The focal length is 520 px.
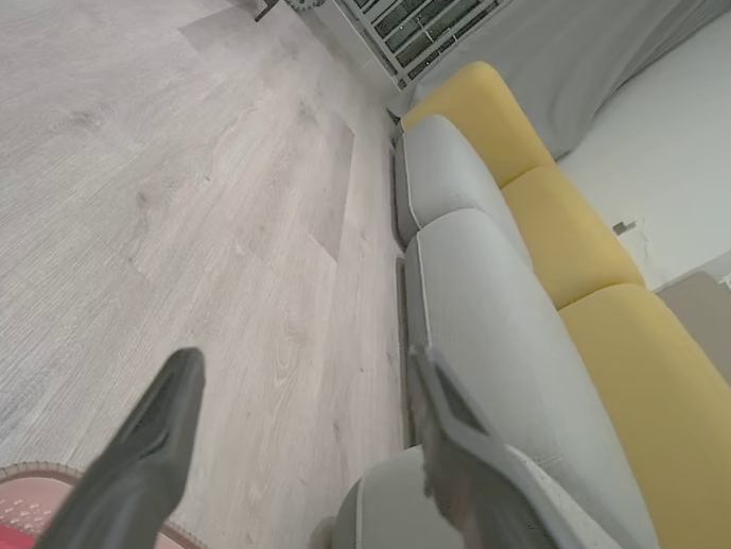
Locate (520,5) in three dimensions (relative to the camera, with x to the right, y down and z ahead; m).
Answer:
(0.983, -1.724, 3.467)

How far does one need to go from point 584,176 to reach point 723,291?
1.419 meters

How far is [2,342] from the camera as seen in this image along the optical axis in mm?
550

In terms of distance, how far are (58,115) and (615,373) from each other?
169.1 centimetres

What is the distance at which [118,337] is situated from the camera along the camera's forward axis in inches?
27.25

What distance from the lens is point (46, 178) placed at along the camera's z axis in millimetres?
741

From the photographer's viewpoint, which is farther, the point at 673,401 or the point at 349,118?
the point at 349,118

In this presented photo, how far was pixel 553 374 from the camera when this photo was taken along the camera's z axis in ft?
3.862

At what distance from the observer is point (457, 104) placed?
2.979 meters

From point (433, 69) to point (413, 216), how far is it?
197.0cm

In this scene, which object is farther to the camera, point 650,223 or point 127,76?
point 650,223

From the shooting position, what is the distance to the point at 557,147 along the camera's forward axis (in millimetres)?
3619

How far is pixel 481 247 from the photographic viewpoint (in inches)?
64.26

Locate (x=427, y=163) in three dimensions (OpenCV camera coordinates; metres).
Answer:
(0.267, -0.501, 2.382)

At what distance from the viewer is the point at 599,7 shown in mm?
3394

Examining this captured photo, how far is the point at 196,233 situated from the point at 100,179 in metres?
0.205

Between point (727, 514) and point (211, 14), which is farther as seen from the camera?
point (211, 14)

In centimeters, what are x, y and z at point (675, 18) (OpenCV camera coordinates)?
(196.0, -162.7, 347.1)

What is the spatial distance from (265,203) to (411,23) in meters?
2.966

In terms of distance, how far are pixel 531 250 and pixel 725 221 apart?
2.625ft

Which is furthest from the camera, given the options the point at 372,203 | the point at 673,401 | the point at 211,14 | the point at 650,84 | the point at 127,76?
the point at 650,84

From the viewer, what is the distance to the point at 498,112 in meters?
2.926

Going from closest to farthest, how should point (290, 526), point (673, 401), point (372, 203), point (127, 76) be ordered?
point (290, 526)
point (127, 76)
point (673, 401)
point (372, 203)
